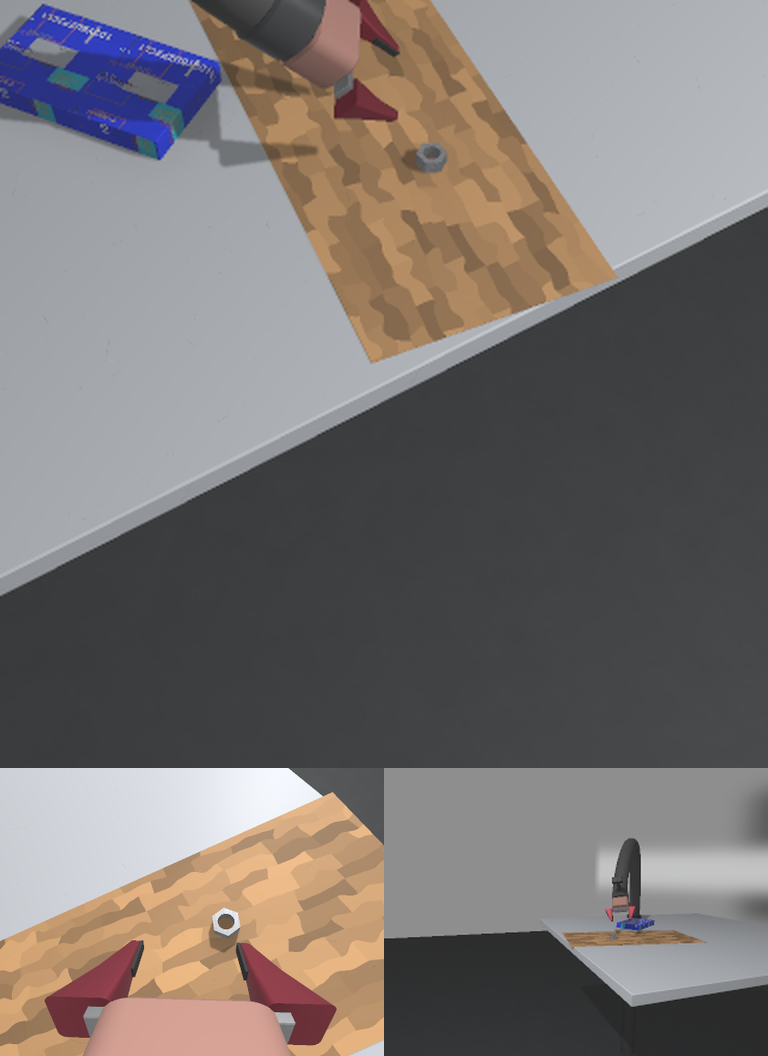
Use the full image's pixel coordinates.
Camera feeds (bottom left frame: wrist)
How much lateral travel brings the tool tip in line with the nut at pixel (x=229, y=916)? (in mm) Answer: right 40 mm
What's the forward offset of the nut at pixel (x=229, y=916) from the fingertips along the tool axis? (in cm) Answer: 7.1 cm
